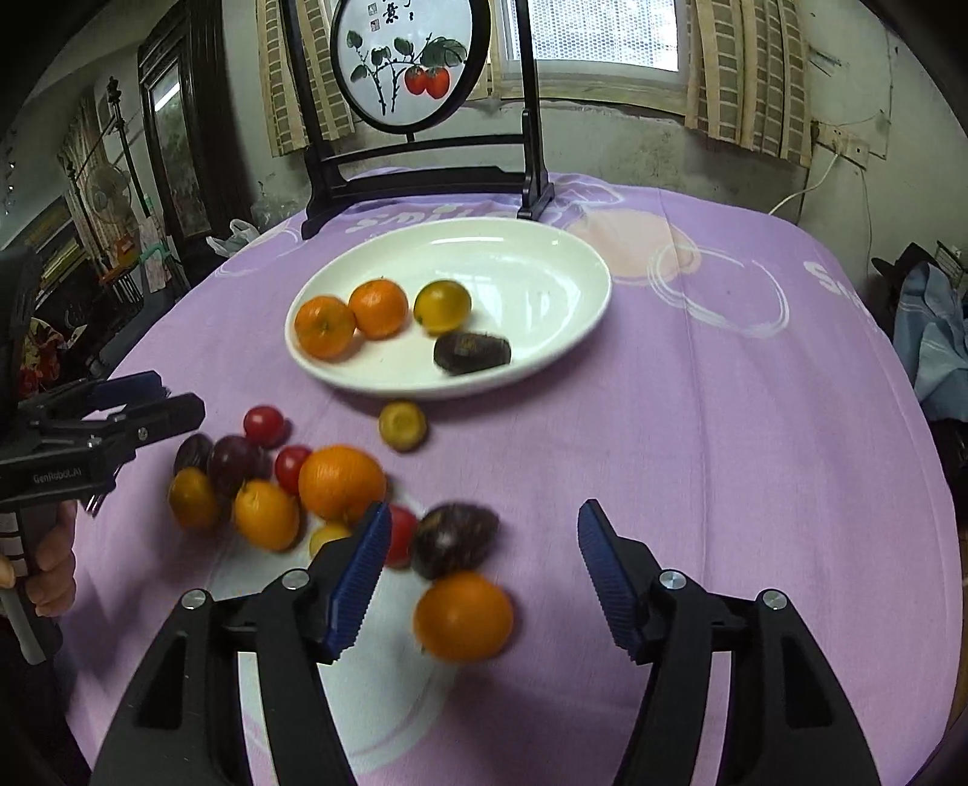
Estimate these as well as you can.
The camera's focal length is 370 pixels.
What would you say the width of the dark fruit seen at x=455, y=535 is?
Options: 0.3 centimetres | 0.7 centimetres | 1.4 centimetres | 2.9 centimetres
2.9 centimetres
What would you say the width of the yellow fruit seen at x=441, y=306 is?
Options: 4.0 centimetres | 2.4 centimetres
4.0 centimetres
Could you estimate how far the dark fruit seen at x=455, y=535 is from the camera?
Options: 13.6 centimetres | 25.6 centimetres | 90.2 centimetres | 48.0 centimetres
13.6 centimetres
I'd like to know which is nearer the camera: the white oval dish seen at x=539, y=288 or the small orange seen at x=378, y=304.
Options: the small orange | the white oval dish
the small orange
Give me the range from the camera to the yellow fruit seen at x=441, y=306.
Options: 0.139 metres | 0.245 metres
0.245 metres
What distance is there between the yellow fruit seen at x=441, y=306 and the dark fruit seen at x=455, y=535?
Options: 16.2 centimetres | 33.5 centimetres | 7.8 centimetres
16.2 centimetres
